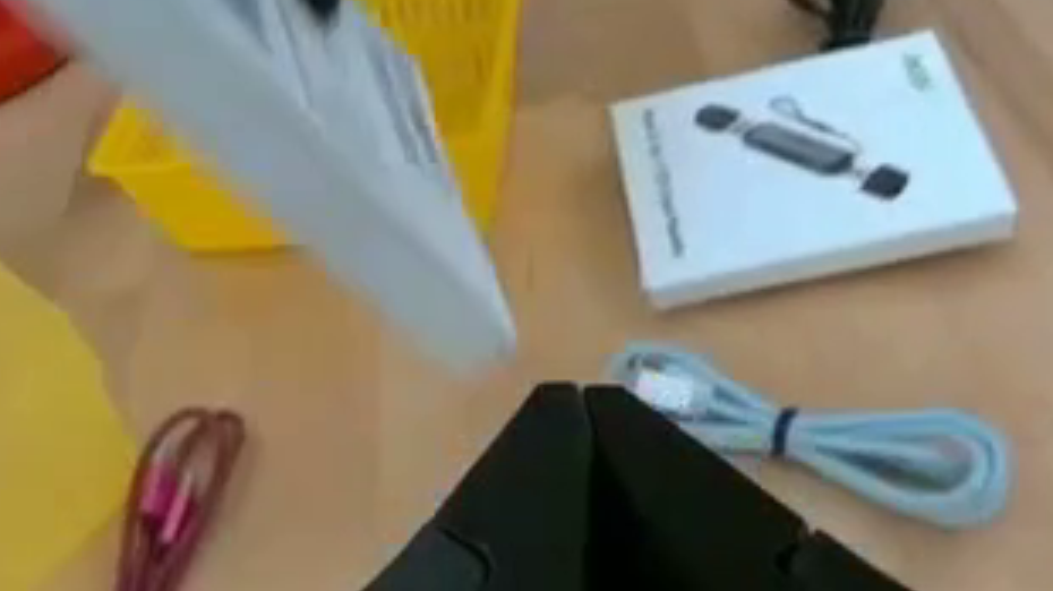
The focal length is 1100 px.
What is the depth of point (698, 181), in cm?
37.5
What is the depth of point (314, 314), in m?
0.402
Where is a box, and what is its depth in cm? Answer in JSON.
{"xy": [810, 164], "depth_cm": 36.7}
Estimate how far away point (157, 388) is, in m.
0.393
